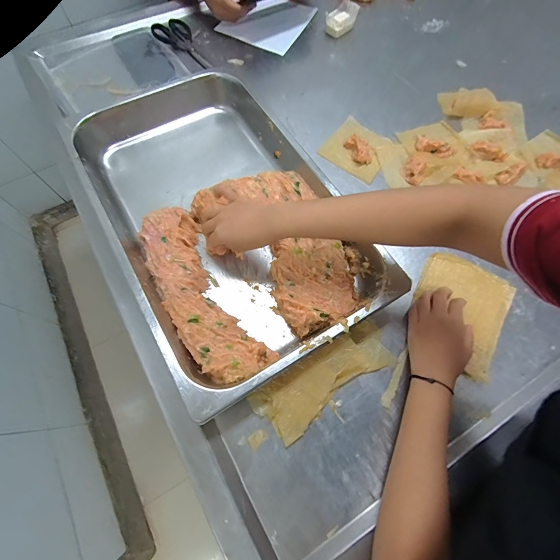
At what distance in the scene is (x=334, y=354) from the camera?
1.315ft

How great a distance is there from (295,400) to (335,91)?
61.2 cm

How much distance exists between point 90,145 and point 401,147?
55.2 cm

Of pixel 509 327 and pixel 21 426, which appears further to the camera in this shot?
pixel 21 426

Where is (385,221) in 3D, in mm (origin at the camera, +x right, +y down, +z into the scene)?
(116, -64, 336)

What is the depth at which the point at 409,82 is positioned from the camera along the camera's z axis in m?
0.66

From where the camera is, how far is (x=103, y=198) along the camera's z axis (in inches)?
18.07

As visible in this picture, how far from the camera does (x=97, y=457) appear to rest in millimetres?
1021

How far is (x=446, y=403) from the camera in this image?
1.147ft

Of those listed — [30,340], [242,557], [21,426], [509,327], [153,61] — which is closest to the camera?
[242,557]

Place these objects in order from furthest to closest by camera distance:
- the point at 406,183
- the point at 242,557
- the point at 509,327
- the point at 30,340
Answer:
the point at 30,340 → the point at 406,183 → the point at 509,327 → the point at 242,557

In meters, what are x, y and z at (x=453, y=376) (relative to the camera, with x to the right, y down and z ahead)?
(0.208, 0.116, 0.364)

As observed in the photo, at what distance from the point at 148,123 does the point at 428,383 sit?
623 millimetres

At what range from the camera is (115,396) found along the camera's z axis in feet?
3.89

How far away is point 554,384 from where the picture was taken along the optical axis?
1.368 feet

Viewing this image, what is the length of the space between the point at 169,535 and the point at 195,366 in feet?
3.42

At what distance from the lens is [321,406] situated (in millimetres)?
397

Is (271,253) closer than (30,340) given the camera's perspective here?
Yes

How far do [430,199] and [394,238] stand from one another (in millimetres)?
55

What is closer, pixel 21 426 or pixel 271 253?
pixel 271 253

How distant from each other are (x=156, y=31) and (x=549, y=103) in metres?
0.86

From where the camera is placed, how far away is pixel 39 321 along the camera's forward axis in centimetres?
107.5

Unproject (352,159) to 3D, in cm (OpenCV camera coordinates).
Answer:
(13.5, -22.6, 56.9)
